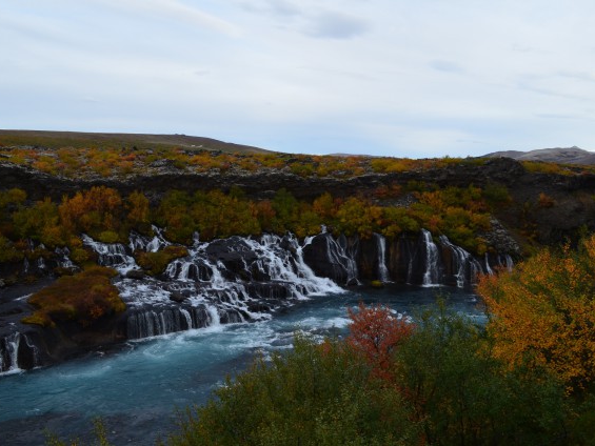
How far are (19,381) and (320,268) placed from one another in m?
34.0

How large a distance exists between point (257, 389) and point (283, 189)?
54.6m

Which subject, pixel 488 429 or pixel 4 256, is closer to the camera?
pixel 488 429

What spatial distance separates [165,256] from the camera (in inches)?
2093

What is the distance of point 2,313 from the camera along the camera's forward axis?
3790cm

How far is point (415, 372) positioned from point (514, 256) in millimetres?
47357

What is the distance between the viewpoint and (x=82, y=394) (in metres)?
29.7

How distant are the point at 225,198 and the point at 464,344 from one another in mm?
47816

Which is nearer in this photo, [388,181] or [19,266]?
[19,266]

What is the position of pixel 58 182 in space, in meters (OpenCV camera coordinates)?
(-29.05, -4.92, 60.24)

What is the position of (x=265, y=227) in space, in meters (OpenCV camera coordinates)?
(-4.03, 0.61, 63.65)

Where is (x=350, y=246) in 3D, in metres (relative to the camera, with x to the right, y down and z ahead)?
(6.45, 2.91, 61.55)

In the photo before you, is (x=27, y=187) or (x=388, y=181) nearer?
(x=27, y=187)

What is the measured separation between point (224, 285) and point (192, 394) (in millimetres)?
20430

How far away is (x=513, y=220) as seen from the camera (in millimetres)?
70496

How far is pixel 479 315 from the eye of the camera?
46251 mm

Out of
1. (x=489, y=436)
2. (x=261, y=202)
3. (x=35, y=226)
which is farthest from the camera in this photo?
(x=261, y=202)

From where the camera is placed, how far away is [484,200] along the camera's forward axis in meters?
72.7

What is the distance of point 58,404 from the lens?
2843 centimetres

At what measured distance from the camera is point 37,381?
104 ft

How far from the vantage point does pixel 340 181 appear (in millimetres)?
72766

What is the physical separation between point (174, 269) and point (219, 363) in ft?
62.7

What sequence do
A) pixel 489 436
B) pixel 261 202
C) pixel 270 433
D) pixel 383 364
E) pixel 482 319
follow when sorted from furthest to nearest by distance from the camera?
pixel 261 202 > pixel 482 319 > pixel 383 364 > pixel 489 436 > pixel 270 433
